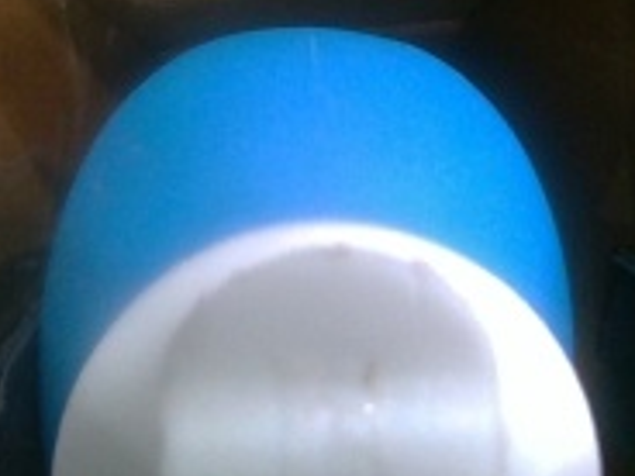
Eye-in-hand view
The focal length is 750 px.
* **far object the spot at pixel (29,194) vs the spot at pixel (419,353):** the spot at pixel (29,194)
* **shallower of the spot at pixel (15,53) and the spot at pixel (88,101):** the spot at pixel (15,53)
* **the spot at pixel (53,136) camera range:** 10.8 cm
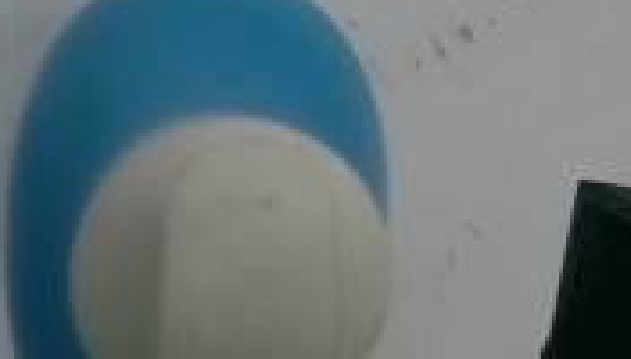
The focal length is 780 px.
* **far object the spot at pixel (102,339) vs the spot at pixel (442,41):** the spot at pixel (442,41)
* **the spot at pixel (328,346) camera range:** 7.7 cm
